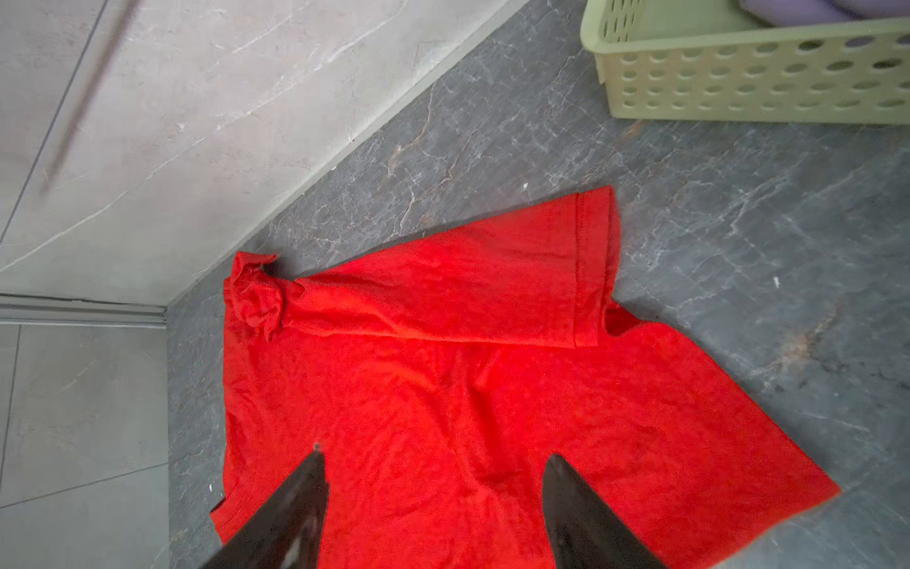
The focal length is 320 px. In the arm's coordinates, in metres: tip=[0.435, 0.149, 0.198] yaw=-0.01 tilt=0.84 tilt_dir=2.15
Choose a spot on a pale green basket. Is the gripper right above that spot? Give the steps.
Pale green basket: pixel (739, 84)
Spot straight below the gripper: (559, 394)
Gap right in the picture ≈ 0.119 m
Gap up in the picture ≈ 0.167 m
Picture right, in the arm's axes = (cos(yaw), sin(yaw)) = (cos(-0.01), sin(-0.01)) = (1.000, -0.010)
Picture up, in the arm's axes = (-sin(yaw), cos(yaw)) = (0.010, 1.000)
Move = gap right × picture right + gap up × picture up = 0.119 × (1.000, -0.010) + 0.167 × (0.010, 1.000) = (0.121, 0.166) m
New position = tip + move = (0.435, 0.149) + (0.121, 0.166) = (0.556, 0.315) m
Length of the move = √(0.121² + 0.166²) = 0.205 m
Lined up (within 0.02 m)? 0.205 ≥ 0.02, so no
